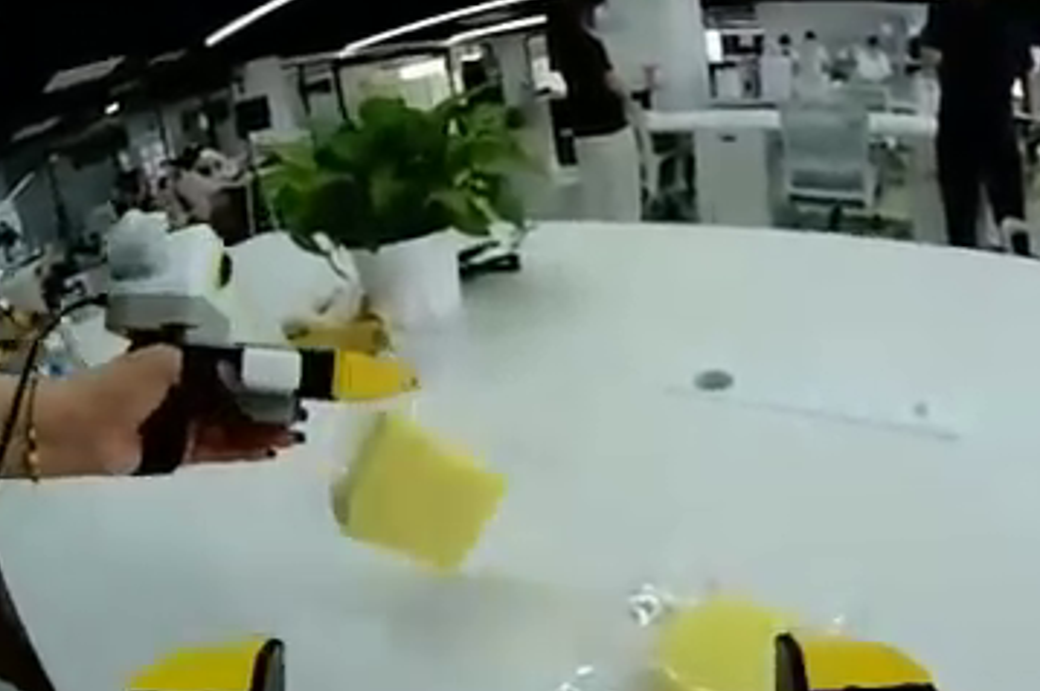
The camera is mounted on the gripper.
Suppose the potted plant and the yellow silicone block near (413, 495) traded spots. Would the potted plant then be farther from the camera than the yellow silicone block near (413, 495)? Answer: no
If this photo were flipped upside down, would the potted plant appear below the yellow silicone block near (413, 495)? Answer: yes
